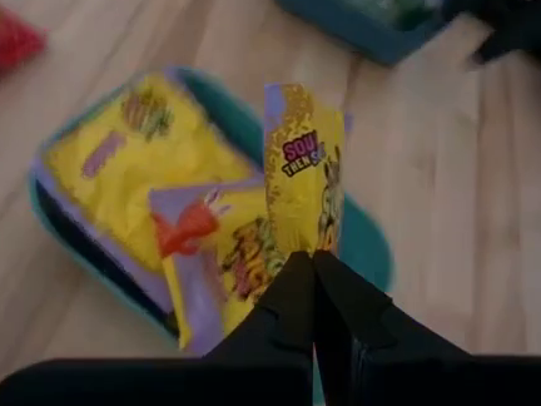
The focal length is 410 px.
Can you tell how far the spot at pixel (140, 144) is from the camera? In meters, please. approximately 0.176 m
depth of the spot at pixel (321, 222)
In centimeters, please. approximately 11.2 cm
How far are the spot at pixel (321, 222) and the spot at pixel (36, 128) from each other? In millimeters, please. approximately 182 mm
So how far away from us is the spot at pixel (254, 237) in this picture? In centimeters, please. approximately 17.2 cm
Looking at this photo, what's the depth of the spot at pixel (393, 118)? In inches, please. approximately 13.2 in
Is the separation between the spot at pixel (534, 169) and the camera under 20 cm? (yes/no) no
